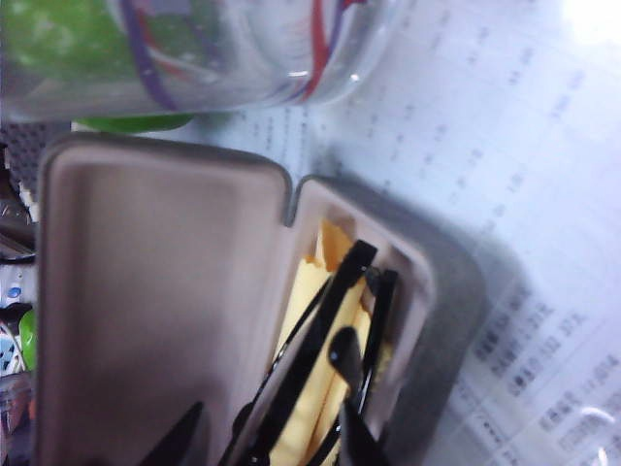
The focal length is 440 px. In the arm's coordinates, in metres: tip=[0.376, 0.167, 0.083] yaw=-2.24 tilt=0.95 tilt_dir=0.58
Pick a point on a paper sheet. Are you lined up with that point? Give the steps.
Paper sheet: pixel (483, 123)
Where the gripper would land if it went straight down: (349, 370)
Error right in the image ≈ 0.014 m
Error up in the image ≈ 0.060 m
Image right, in the arm's axes = (cos(yaw), sin(yaw)) = (cos(-2.24), sin(-2.24)) = (-0.620, -0.784)
Image up, in the arm's axes = (-sin(yaw), cos(yaw)) = (0.784, -0.620)
Move = error right * image right + error up * image up = 0.014 * (-0.620, -0.784) + 0.060 * (0.784, -0.620) = (0.038, -0.048) m
Goal = tip + move = (0.376, 0.167) + (0.038, -0.048) = (0.414, 0.119) m
Length of the move = sqrt(0.038^2 + (-0.048)^2) = 0.061 m
Lined up (within 0.02 m)? 0.061 >= 0.02, so no
